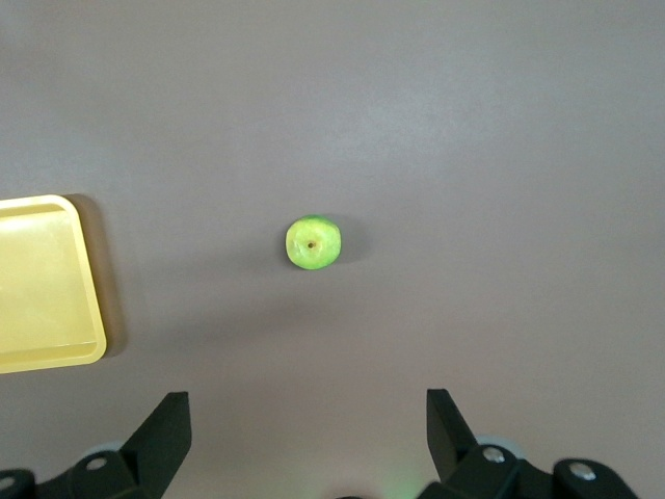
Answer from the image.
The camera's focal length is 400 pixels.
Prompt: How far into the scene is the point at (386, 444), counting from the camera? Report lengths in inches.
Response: 26.5 in, roughly.

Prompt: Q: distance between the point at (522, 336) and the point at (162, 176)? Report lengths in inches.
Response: It's about 24.1 in.

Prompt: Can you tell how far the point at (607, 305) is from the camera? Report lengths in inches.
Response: It's about 24.7 in away.

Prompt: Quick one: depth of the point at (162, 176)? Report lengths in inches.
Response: Close to 23.7 in.

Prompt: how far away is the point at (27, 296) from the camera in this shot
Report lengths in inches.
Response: About 24.9 in from the camera.

